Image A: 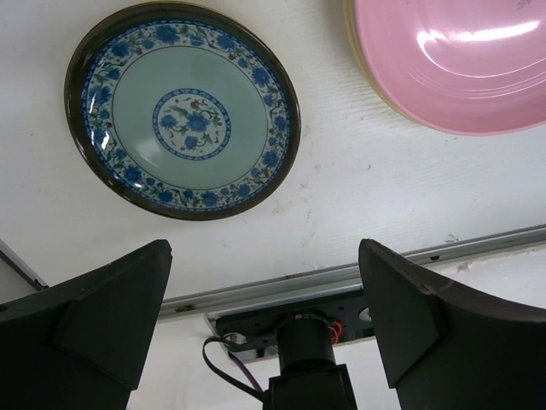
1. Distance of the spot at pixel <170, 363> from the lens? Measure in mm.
That's 442 mm.
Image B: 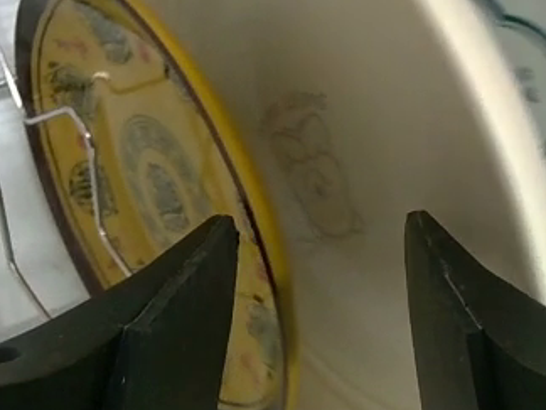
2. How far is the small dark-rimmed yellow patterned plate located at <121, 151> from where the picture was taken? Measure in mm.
Somewhere near 216 mm.
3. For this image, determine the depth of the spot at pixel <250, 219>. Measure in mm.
Somewhere near 145 mm.
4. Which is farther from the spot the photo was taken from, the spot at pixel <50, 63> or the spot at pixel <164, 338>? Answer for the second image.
The more distant is the spot at pixel <50, 63>.
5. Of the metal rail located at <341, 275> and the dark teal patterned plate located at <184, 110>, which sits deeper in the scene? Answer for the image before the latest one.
The metal rail.
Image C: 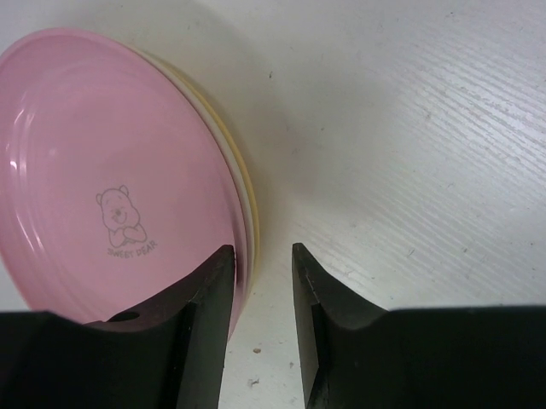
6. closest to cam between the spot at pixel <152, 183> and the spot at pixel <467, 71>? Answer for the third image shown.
the spot at pixel <467, 71>
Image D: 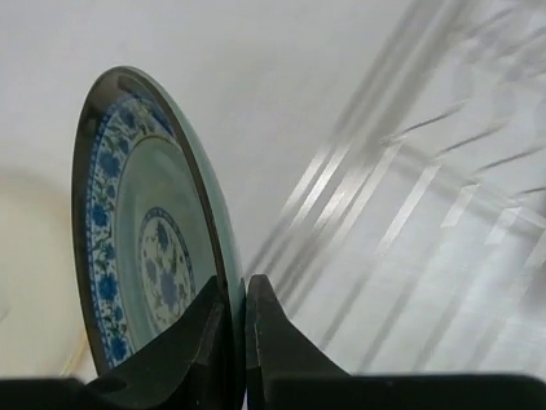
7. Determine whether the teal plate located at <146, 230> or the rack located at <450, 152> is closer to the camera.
The closer one is the teal plate.
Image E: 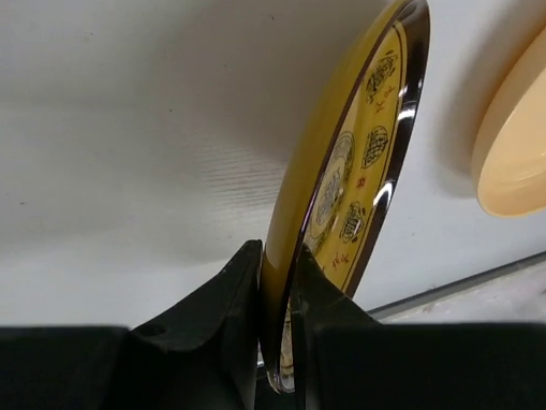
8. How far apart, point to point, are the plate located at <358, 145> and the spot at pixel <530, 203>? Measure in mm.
About 203 mm apart.
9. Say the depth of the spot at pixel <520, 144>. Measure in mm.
Close to 264 mm.
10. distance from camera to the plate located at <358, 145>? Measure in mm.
It's 178 mm away.
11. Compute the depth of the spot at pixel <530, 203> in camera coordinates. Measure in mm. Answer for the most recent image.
Approximately 305 mm.
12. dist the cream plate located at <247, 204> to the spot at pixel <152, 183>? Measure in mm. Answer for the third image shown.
Around 59 mm, point to point.
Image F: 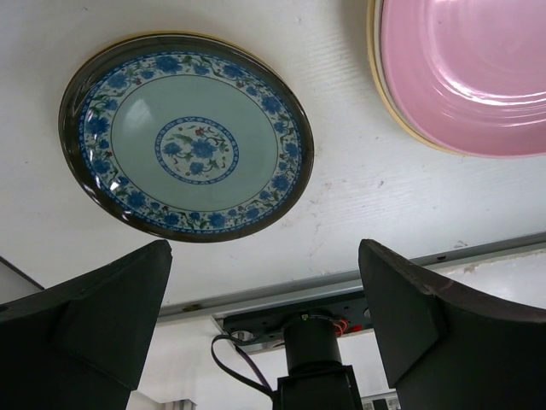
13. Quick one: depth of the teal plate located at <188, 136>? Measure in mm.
I'd estimate 209 mm.
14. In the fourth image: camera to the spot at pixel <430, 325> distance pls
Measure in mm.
Its depth is about 368 mm.
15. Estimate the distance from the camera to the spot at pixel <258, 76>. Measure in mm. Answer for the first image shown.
I'd say 210 mm.
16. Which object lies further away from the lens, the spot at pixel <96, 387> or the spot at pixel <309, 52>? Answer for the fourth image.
the spot at pixel <309, 52>
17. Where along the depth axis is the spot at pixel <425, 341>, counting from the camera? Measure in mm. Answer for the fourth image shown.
Maybe 366 mm.
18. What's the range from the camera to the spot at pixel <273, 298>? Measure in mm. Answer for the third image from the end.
122 mm from the camera.
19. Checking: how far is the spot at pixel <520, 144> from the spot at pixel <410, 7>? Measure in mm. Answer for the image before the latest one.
About 173 mm apart.
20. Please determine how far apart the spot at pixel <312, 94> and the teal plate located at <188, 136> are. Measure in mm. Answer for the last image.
About 82 mm, straight-line.
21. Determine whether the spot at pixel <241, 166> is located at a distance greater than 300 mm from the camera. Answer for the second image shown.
No.
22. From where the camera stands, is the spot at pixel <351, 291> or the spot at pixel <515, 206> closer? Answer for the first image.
Pretty sure it's the spot at pixel <515, 206>.
